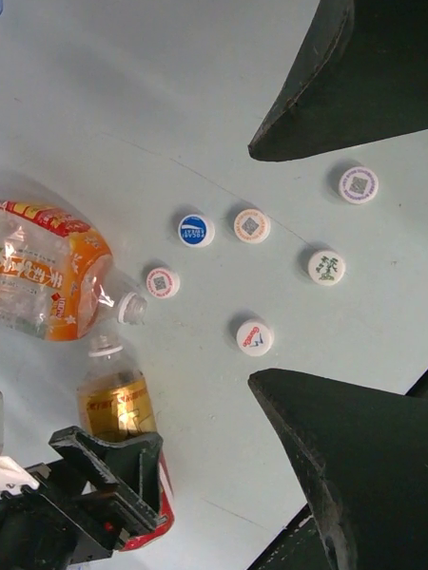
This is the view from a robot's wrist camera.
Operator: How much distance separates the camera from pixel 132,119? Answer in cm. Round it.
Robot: That's 38 cm.
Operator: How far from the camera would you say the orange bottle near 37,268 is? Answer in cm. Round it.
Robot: I'd say 37 cm.
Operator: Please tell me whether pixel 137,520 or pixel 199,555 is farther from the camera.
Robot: Pixel 199,555 is further.
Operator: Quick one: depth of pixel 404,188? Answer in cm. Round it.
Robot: Maybe 32 cm.
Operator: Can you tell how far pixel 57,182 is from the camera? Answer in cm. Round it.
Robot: Looks like 41 cm.
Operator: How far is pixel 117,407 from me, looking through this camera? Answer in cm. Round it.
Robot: Approximately 36 cm.
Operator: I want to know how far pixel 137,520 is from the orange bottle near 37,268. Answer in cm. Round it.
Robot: 23 cm
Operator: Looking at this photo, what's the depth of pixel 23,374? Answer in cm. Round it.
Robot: It's about 45 cm away.
